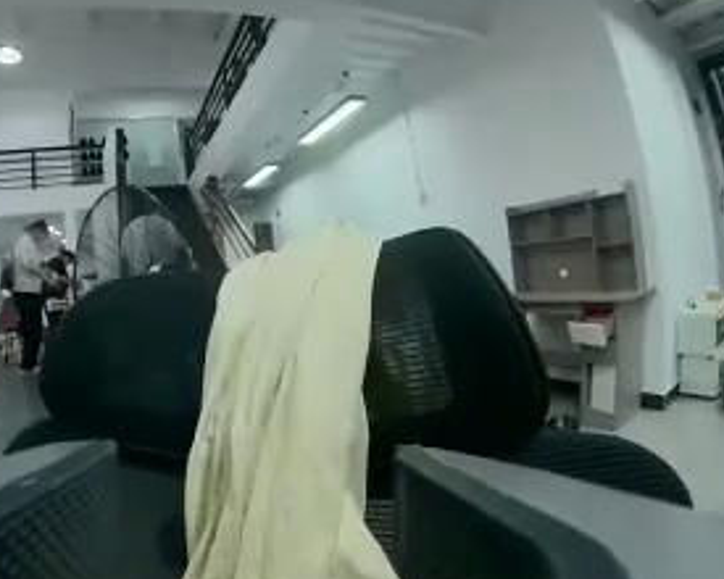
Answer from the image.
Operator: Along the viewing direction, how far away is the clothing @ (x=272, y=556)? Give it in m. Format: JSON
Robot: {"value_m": 0.17}
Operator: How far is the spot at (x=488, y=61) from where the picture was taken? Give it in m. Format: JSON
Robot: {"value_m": 2.83}
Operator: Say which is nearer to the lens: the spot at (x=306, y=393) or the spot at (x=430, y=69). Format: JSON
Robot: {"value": "spot at (x=306, y=393)"}
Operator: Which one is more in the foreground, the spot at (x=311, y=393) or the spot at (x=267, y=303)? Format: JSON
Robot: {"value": "spot at (x=311, y=393)"}
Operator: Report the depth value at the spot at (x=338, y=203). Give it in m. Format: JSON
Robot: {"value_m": 4.79}
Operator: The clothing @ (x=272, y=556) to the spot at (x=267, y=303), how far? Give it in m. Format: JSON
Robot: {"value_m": 0.15}
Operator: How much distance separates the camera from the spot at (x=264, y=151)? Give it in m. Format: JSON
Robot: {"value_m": 4.98}
